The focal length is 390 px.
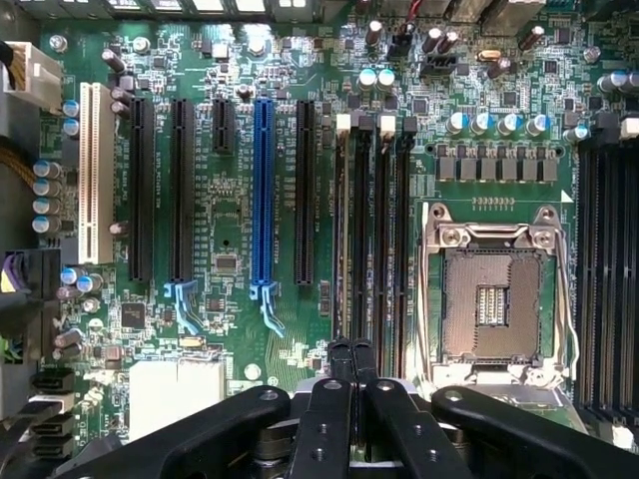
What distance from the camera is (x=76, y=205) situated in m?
0.197

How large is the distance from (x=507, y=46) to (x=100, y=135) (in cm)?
20.6

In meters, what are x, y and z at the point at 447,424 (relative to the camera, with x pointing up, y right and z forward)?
(-0.046, 0.033, 0.100)

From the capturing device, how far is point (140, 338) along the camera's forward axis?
20.0 centimetres

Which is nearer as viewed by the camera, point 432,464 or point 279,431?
point 432,464

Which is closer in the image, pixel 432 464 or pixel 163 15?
pixel 432 464

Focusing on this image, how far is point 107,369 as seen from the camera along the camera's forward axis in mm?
197

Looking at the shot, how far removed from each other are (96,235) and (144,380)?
0.075m

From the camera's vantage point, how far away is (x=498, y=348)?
19.8cm

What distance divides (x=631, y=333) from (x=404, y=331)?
11.6cm

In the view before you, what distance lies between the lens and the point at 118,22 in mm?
196

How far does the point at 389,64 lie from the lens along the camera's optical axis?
19.8 centimetres

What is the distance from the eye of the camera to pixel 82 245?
18.4cm

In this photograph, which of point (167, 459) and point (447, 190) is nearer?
point (167, 459)

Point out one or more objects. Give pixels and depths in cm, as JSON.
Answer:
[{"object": "ram", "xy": [344, 230], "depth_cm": 19.6}, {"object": "empty processor socket", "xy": [492, 300], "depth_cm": 19.8}]

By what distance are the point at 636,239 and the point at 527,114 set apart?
0.084 m

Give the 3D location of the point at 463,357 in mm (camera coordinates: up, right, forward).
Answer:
(-57, 73, 197)

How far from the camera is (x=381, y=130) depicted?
7.06 inches
